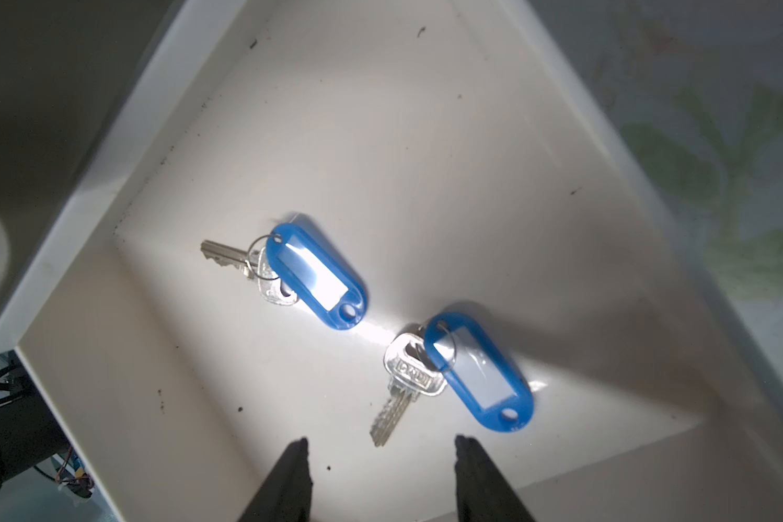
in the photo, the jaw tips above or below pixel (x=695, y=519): Above
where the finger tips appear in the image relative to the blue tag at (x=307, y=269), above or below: Below
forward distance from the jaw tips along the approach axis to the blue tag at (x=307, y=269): 2.4 inches
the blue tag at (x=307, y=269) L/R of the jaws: Left
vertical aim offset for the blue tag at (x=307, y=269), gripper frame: Up 0.8 inches
